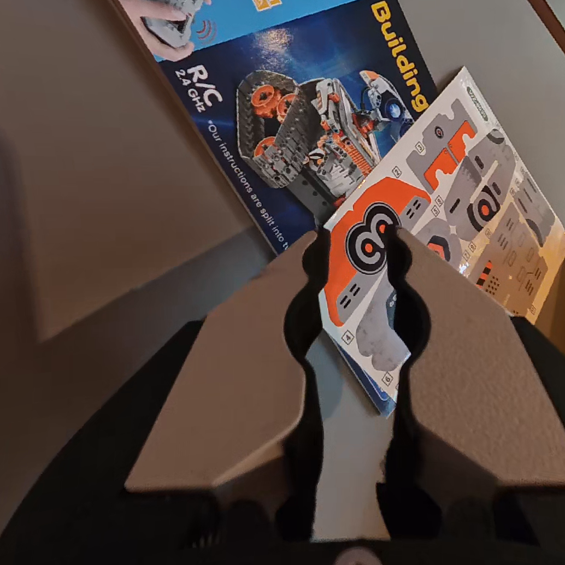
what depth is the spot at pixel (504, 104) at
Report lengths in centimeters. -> 23.7 centimeters.
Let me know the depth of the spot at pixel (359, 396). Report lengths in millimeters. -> 174 millimeters.
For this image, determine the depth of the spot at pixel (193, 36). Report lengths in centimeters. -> 15.3 centimeters.
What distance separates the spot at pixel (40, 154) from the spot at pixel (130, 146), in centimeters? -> 2.3 centimeters.
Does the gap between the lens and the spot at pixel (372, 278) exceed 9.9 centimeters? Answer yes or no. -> Yes.
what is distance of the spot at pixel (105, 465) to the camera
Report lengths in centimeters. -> 7.3 centimeters.
